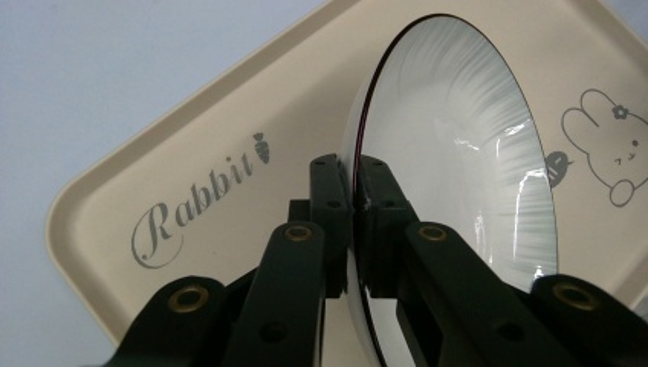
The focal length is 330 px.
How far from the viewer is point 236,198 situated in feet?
0.646

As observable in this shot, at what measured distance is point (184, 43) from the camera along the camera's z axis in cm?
21.3

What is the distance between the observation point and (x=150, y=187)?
19.3 cm

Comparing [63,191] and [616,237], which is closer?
[63,191]

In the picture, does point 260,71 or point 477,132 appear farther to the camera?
point 260,71

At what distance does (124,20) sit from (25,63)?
0.206 ft

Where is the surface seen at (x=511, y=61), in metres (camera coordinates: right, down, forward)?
(0.133, -0.086, 0.234)

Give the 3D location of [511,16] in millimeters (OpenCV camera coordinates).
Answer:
(137, -123, 242)

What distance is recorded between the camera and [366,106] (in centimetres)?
10.4

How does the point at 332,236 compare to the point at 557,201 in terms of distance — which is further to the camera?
the point at 557,201

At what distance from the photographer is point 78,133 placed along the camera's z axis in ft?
0.643

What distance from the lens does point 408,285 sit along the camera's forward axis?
0.076 metres

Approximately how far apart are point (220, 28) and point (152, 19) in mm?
44

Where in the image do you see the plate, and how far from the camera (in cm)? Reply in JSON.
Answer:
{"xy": [460, 170], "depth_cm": 17.6}

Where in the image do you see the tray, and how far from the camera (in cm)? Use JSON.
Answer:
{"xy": [207, 146], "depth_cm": 20.0}

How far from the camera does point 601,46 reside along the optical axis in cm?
24.4

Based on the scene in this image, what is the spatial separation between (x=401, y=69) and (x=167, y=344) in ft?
0.452

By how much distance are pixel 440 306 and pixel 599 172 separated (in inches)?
9.45

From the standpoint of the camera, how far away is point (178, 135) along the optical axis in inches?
7.86
